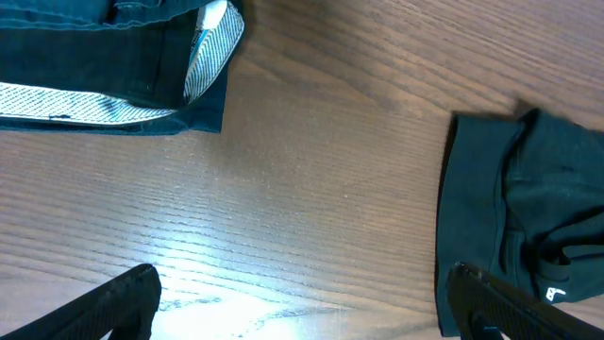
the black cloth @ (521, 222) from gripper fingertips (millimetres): 303
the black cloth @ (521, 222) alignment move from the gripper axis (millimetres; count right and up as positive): (217, -108)
